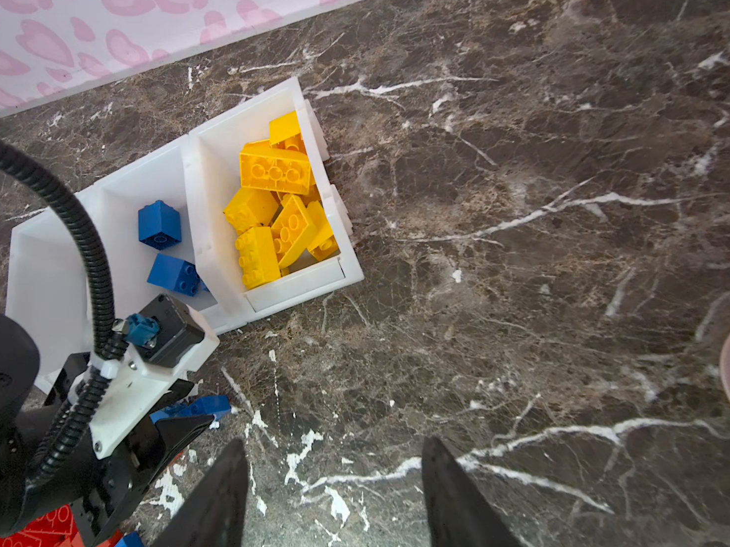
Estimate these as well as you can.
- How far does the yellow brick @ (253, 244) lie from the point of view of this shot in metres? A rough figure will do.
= 0.30
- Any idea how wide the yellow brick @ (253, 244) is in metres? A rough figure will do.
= 0.03
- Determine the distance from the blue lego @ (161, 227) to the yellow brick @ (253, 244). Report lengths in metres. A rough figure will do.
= 0.14
